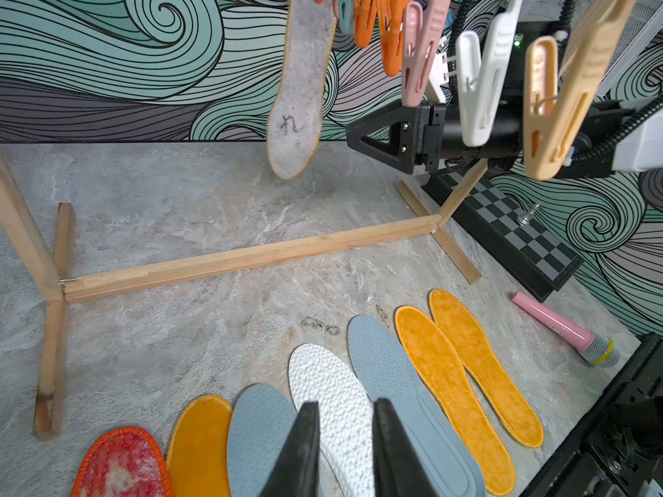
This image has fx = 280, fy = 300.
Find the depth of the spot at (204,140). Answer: 24.5 inches
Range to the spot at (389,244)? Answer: 21.0 inches
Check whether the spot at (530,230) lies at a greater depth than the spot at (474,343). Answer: Yes
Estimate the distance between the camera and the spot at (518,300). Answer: 20.2 inches
